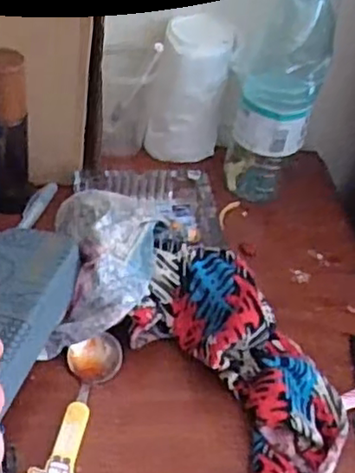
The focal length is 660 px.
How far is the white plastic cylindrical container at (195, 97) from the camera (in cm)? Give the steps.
Opposite edges: (202, 13), (173, 163)
Physical size ≈ 14.4 cm
Size in the image = √((202 − 173)² + (163 − 13)²) = 153 px
Depth = focal length × physical size ÷ size in the image = 660 × 14.4 ÷ 153 = 62.1 cm
